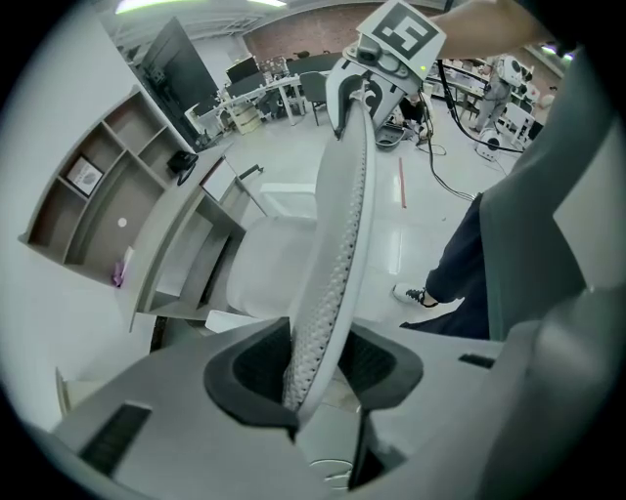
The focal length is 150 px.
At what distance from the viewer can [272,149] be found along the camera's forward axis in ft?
6.23

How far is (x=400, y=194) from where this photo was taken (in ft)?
3.67

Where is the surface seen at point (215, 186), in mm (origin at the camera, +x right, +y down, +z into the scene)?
(-493, -316, 664)

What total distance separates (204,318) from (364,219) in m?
1.05

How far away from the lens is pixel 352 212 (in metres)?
0.10

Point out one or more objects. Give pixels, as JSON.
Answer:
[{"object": "wall shelf", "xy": [98, 185]}]

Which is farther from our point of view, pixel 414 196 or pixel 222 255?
pixel 222 255

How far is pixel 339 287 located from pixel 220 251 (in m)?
1.05

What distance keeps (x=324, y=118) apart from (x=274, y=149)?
1138 mm

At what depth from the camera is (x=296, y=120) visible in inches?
89.46

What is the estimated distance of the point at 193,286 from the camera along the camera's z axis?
824 millimetres

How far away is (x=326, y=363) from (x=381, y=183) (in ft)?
4.83

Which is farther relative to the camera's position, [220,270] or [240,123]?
[240,123]

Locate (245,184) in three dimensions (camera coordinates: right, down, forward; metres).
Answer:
(-0.779, -0.758, 1.637)

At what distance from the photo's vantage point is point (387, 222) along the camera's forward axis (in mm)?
1044

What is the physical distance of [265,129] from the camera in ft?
7.93

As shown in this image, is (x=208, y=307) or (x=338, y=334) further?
(x=208, y=307)

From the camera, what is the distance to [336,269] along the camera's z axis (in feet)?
0.28
